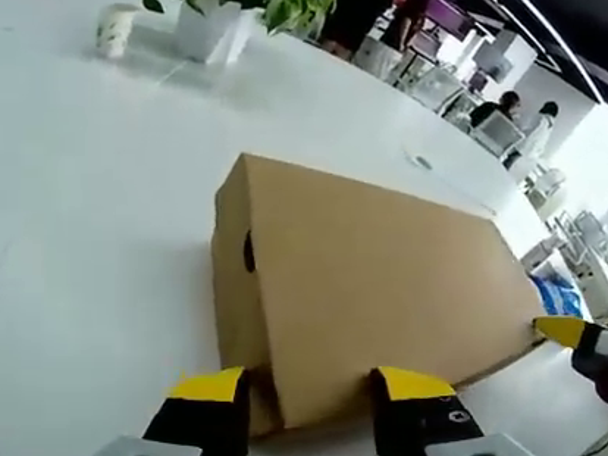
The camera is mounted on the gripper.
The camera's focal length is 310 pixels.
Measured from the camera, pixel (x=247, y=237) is 146 mm away.
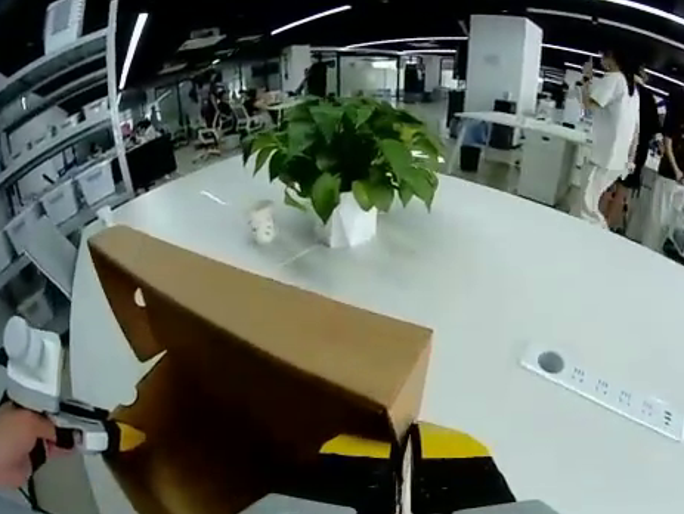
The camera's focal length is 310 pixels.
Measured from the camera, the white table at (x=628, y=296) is 421 mm away.
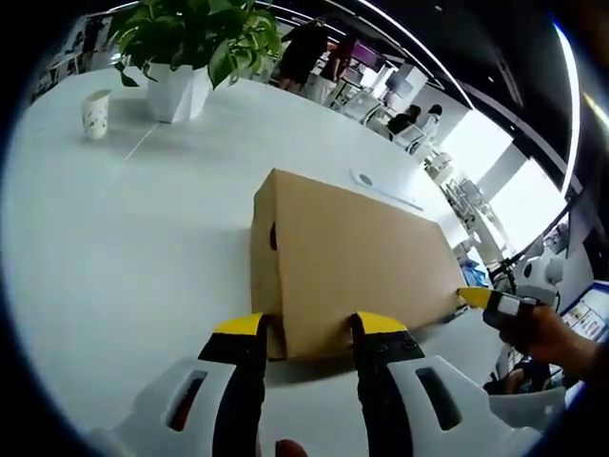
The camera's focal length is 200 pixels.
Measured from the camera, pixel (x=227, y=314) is 165 mm away.
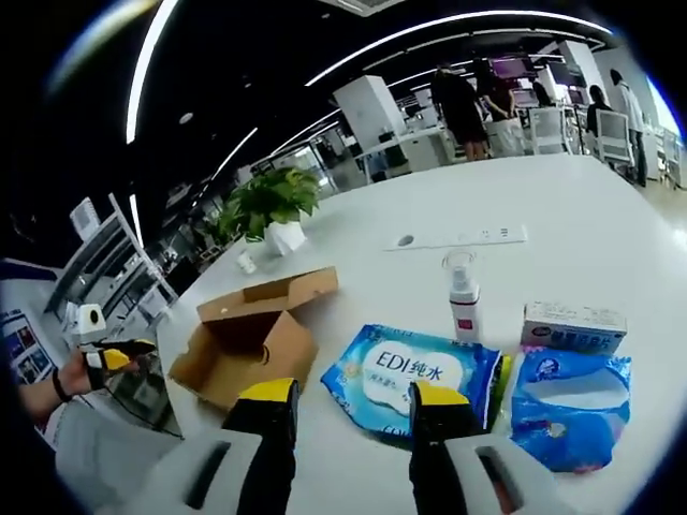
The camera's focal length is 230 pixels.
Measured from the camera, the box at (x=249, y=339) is 390 mm away.
